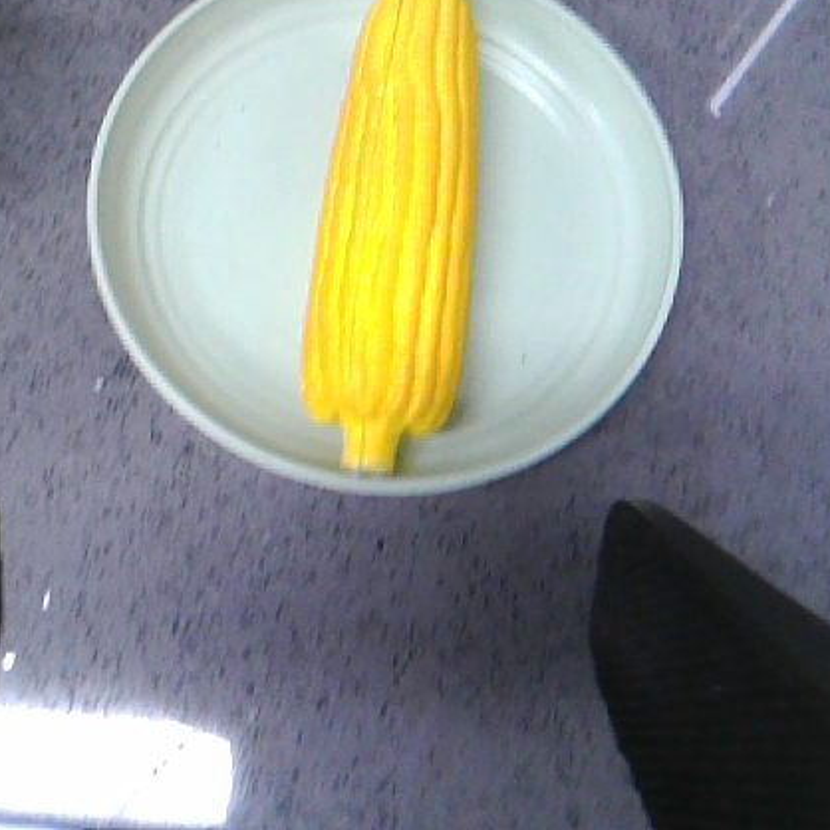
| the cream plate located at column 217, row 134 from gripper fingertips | 0.25 m |
